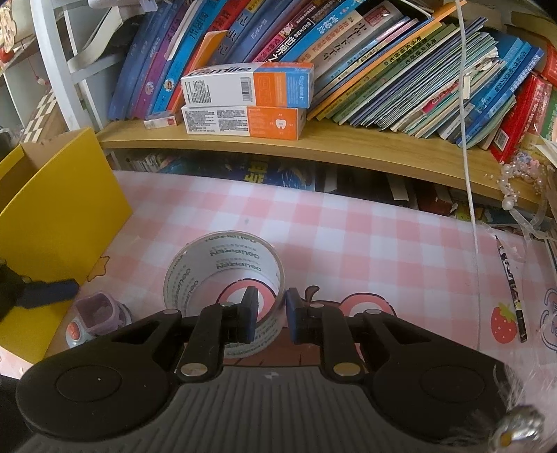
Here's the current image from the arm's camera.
greater camera distance (the spot at (x=204, y=70), the spot at (x=425, y=59)) = the spot at (x=204, y=70)
the spot at (x=179, y=268) camera range = 160 millimeters
extra camera distance the spot at (x=454, y=61) compared to the spot at (x=149, y=332) = 111 millimeters
the spot at (x=226, y=371)/the spot at (x=152, y=137) closer to camera = the spot at (x=226, y=371)
distance from the spot at (x=425, y=59) to the spot at (x=152, y=137) = 363 millimeters
